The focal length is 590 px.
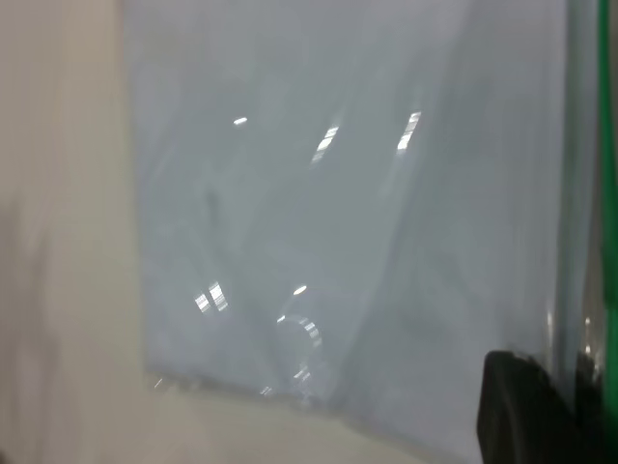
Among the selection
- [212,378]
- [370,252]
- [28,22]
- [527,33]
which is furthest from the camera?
[28,22]

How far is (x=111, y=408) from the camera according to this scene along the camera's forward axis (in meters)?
0.331

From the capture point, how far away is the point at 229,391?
0.835ft

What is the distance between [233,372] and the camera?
0.826 ft

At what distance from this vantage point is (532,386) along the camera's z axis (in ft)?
0.357

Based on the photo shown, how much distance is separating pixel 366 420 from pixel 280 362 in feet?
0.147

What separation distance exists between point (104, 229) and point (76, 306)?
63 millimetres

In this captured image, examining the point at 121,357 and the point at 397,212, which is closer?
the point at 397,212

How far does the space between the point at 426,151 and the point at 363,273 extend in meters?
0.046

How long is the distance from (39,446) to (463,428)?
0.346 meters

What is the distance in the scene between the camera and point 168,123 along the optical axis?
27.0cm

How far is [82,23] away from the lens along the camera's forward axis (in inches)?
12.27

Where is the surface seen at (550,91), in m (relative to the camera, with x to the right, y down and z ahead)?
(0.063, -0.037, 0.150)

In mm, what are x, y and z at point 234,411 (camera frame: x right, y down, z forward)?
(-30, 75, 253)

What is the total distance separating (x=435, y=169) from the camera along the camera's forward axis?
174mm

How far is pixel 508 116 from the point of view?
0.158m

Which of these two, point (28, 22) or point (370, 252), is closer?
point (370, 252)

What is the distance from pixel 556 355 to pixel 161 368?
19.6cm

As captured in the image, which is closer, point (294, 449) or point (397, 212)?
point (397, 212)

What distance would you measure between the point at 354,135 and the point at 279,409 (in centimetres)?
11.2

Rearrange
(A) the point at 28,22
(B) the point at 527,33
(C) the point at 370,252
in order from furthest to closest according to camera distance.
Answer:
1. (A) the point at 28,22
2. (C) the point at 370,252
3. (B) the point at 527,33

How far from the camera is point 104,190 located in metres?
0.312

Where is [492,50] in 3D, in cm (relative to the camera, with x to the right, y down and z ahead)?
(5.1, -5.0, 15.9)
